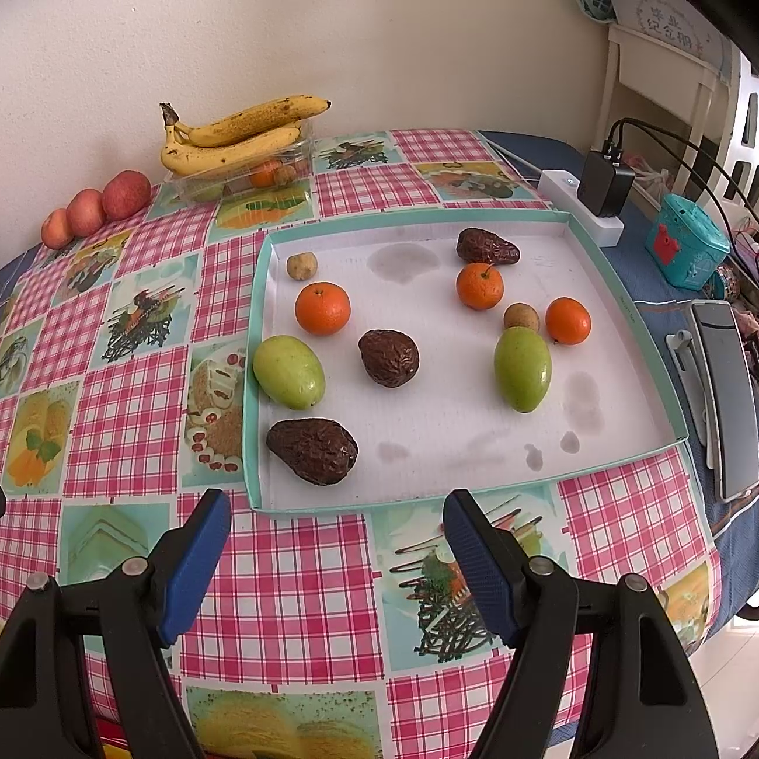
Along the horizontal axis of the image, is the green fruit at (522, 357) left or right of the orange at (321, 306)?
right
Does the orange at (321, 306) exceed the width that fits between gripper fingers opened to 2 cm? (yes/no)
yes
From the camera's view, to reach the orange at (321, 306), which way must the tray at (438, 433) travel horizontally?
left
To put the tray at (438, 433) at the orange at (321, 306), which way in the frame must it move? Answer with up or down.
up
